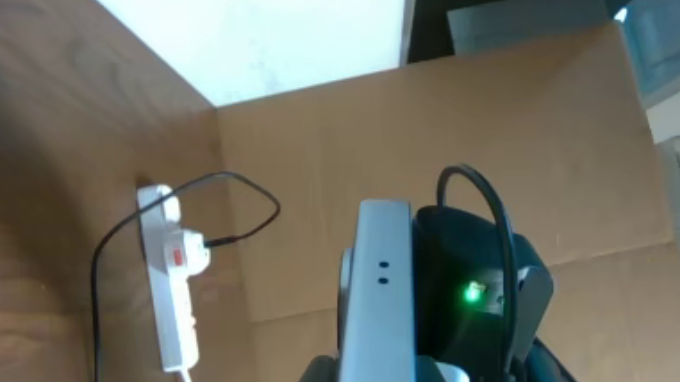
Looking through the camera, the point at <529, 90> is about 103.1 centimeters away.
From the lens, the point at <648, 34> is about 299.1 centimeters away.
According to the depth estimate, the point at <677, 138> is 317.9 centimeters from the camera.
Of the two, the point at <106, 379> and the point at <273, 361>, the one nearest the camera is the point at <106, 379>.
